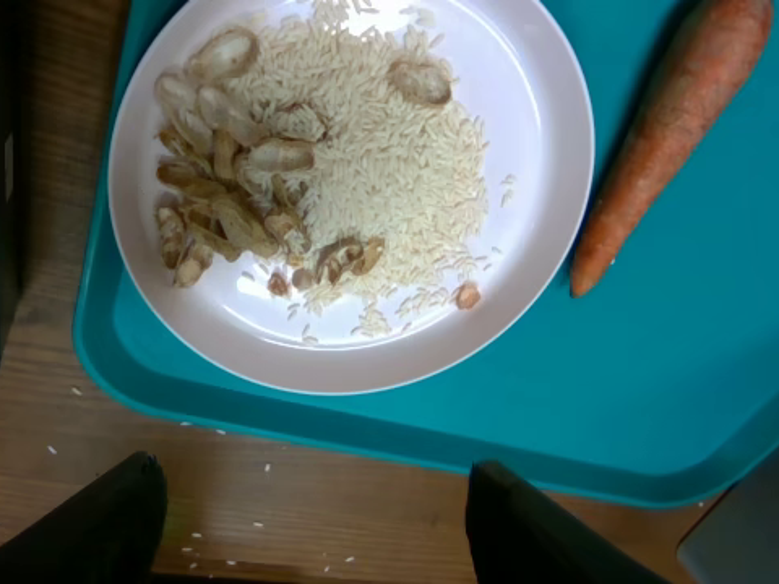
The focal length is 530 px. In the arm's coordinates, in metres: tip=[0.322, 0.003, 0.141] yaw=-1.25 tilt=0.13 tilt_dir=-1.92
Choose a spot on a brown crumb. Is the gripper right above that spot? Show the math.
Brown crumb: pixel (469, 297)
Where the gripper would land: (283, 216)
Error right in the image ≈ 0.087 m
Error up in the image ≈ -0.051 m
Image right, in the arm's axes = (cos(yaw), sin(yaw)) = (cos(-1.25), sin(-1.25)) = (0.315, -0.949)
Image up, in the arm's axes = (-sin(yaw), cos(yaw)) = (0.949, 0.315)
Move = error right × image right + error up × image up = 0.087 × (0.315, -0.949) + (-0.051) × (0.949, 0.315) = (-0.021, -0.099) m
New position = tip + move = (0.322, 0.003) + (-0.021, -0.099) = (0.301, -0.096) m
Length of the move = √((-0.021)² + (-0.099)²) = 0.101 m
Lined up (within 0.02 m)? 0.101 ≥ 0.02, so no
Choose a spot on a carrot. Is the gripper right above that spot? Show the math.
Carrot: pixel (718, 42)
Where the gripper would land: (283, 216)
Error right in the image ≈ 0.151 m
Error up in the image ≈ 0.061 m
Image right, in the arm's axes = (cos(yaw), sin(yaw)) = (cos(-1.25), sin(-1.25)) = (0.315, -0.949)
Image up, in the arm's axes = (-sin(yaw), cos(yaw)) = (0.949, 0.315)
Move = error right × image right + error up × image up = 0.151 × (0.315, -0.949) + 0.061 × (0.949, 0.315) = (0.105, -0.124) m
New position = tip + move = (0.322, 0.003) + (0.105, -0.124) = (0.427, -0.121) m
Length of the move = √(0.105² + (-0.124)²) = 0.162 m
Lined up (within 0.02 m)? 0.162 ≥ 0.02, so no
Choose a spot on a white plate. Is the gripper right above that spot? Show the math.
White plate: pixel (505, 47)
Where the gripper would land: (283, 216)
Error right in the image ≈ 0.083 m
Error up in the image ≈ 0.057 m
Image right, in the arm's axes = (cos(yaw), sin(yaw)) = (cos(-1.25), sin(-1.25)) = (0.315, -0.949)
Image up, in the arm's axes = (-sin(yaw), cos(yaw)) = (0.949, 0.315)
Move = error right × image right + error up × image up = 0.083 × (0.315, -0.949) + 0.057 × (0.949, 0.315) = (0.080, -0.061) m
New position = tip + move = (0.322, 0.003) + (0.080, -0.061) = (0.402, -0.058) m
Length of the move = √(0.080² + (-0.061)²) = 0.101 m
Lined up (within 0.02 m)? 0.101 ≥ 0.02, so no
